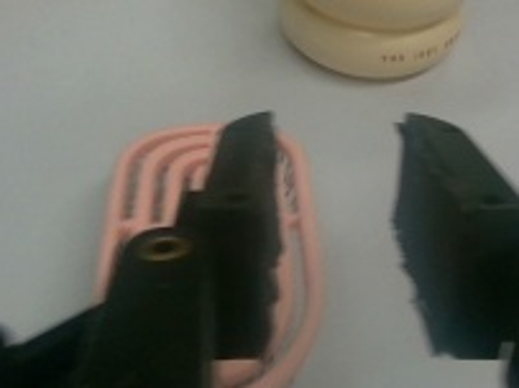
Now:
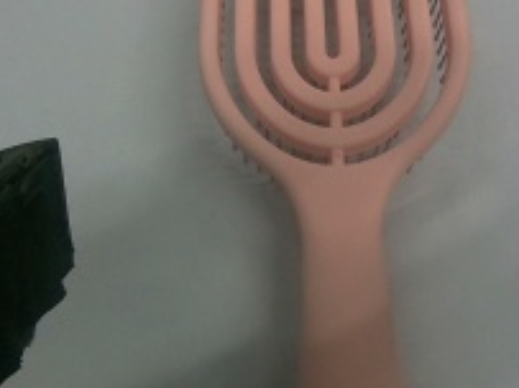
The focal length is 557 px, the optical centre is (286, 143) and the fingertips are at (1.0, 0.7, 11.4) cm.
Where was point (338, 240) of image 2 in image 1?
out of view
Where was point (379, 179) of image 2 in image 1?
out of view
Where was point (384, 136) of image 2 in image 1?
[256, 366]
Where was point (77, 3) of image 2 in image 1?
out of view
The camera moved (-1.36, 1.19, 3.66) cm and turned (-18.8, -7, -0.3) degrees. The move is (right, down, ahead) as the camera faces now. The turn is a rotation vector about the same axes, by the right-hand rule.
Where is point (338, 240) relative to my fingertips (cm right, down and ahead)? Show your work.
Match in image 1: out of view, so can't triangulate
Estimated depth ≈ 13.5 cm
Right of the camera = (x − centre x) × depth / focal length = (338 − 286) × 13.5 / 557 = 1.3 cm
Down from the camera = (y − centre y) × depth / focal length = (240 − 143) × 13.5 / 557 = 2.4 cm
Offset = (right, down, depth) − fingertips = (1.3, 2.4, 13.5) − (1.0, 0.7, 11.4) = (0.3, 1.7, 2.1) cm
Between the fingers? no
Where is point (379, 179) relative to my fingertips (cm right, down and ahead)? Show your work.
Match in image 1: out of view, so can't triangulate
Estimated depth ≈ 14.0 cm
Right of the camera = (x − centre x) × depth / focal length = (379 − 286) × 14.0 / 557 = 2.3 cm
Down from the camera = (y − centre y) × depth / focal length = (179 − 143) × 14.0 / 557 = 0.9 cm
Offset = (right, down, depth) − fingertips = (2.3, 0.9, 14.0) − (1.0, 0.7, 11.4) = (1.3, 0.2, 2.6) cm
Between the fingers? no
